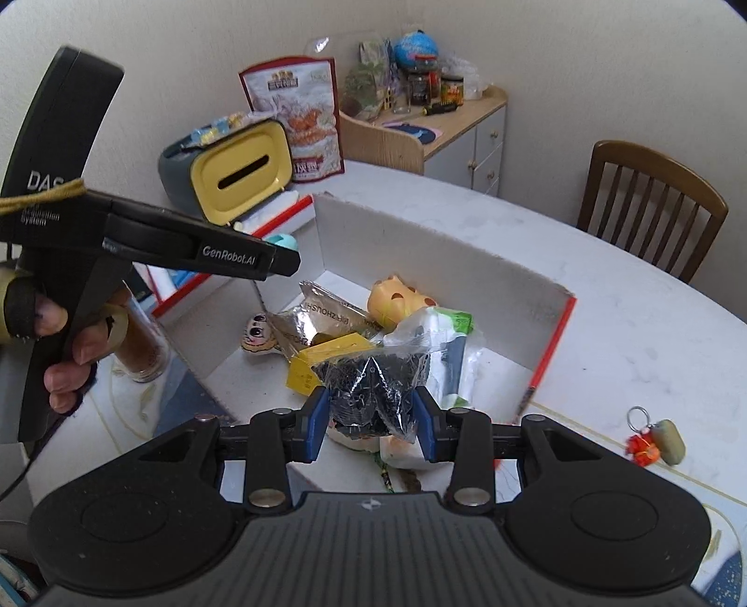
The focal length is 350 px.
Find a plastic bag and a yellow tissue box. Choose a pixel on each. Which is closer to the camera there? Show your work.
Plastic bag: at (369, 384), depth ≈ 12.7 cm
Yellow tissue box: at (302, 380), depth ≈ 26.7 cm
Depths: 12.7 < 26.7
Closer to the camera: plastic bag
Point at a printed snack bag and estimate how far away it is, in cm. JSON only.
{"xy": [294, 87], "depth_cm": 46.9}
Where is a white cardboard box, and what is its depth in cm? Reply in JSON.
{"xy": [351, 245], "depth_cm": 36.7}
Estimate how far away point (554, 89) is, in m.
0.764
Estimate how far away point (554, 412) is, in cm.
27.8
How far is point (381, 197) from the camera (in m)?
0.538
